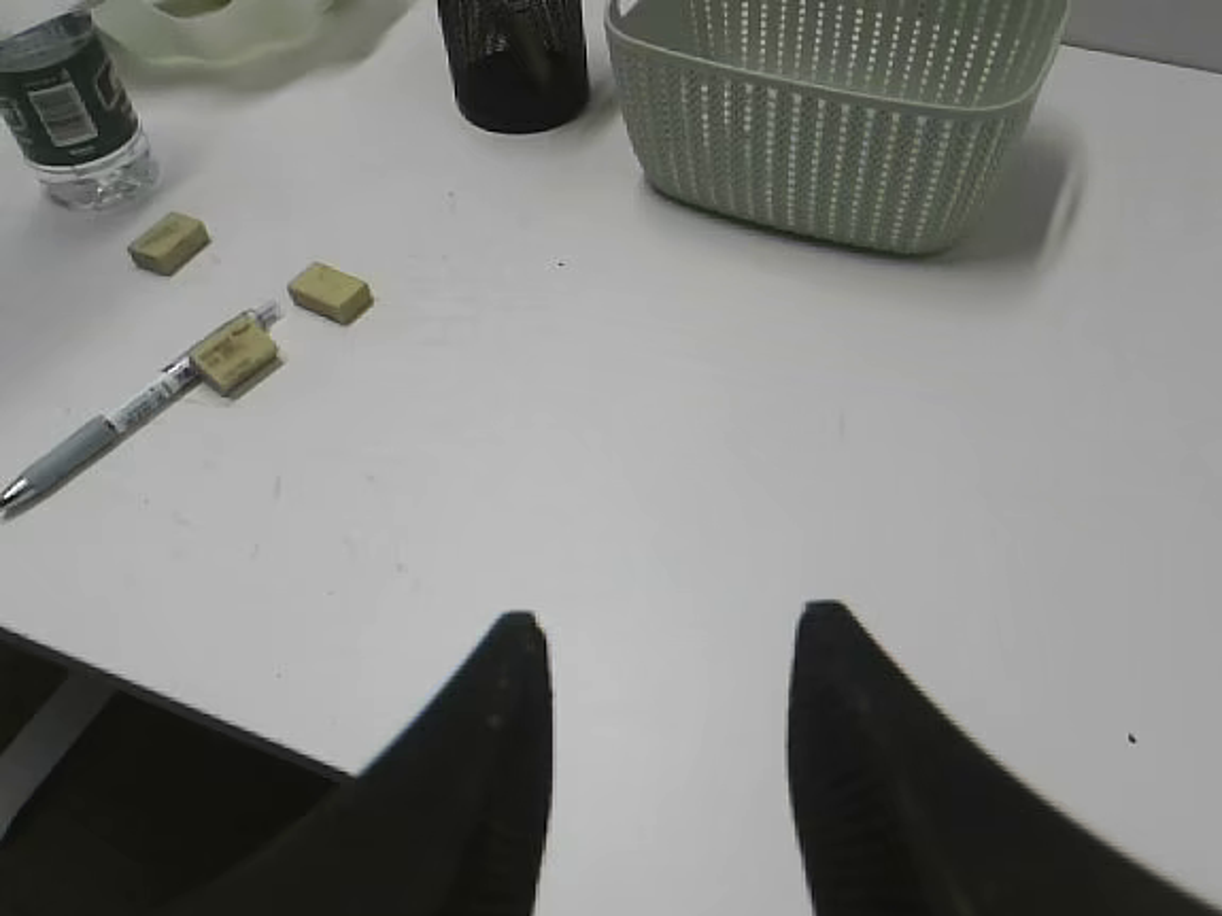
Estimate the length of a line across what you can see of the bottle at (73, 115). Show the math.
Actual size ~ 5.6 cm
Opposite edges: (18, 141), (124, 92)
Size in pixels = sqrt((124 - 18)**2 + (141 - 92)**2) = 117 px
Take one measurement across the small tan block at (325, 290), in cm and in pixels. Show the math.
Actual size ~ 3.5 cm
Opposite edges: (299, 279), (367, 309)
Size in pixels = sqrt((367 - 299)**2 + (309 - 279)**2) = 74 px
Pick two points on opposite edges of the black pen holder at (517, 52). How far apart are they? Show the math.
Actual size ~ 7.3 cm
Opposite edges: (451, 66), (585, 66)
Size in pixels = 585 - 451 = 134 px
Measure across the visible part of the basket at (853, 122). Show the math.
Actual size ~ 18.5 cm
Opposite edges: (628, 126), (1023, 126)
Size in pixels = 1023 - 628 = 395 px
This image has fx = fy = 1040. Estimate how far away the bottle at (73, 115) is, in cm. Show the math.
Depth = focal length * actual size / size in pixels = 1040 * 5.6 / 117 = 49.8 cm
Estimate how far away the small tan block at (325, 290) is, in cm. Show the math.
Depth = focal length * actual size / size in pixels = 1040 * 3.5 / 74 = 49.2 cm
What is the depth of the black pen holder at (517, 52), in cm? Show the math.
Depth = focal length * actual size / size in pixels = 1040 * 7.3 / 134 = 56.7 cm
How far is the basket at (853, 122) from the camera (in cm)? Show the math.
Depth = focal length * actual size / size in pixels = 1040 * 18.5 / 395 = 48.7 cm
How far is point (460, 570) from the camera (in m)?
0.398
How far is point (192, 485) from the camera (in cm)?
43.0
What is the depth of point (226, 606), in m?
0.392
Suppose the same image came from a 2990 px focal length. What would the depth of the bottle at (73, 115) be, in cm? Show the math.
Depth = focal length * actual size / size in pixels = 2990 * 5.6 / 117 = 143.1 cm
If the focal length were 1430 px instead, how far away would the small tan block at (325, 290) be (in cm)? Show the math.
Depth = focal length * actual size / size in pixels = 1430 * 3.5 / 74 = 67.6 cm
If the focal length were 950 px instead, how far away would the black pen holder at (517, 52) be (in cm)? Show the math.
Depth = focal length * actual size / size in pixels = 950 * 7.3 / 134 = 51.8 cm
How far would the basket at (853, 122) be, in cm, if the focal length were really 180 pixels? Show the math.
Depth = focal length * actual size / size in pixels = 180 * 18.5 / 395 = 8.4 cm
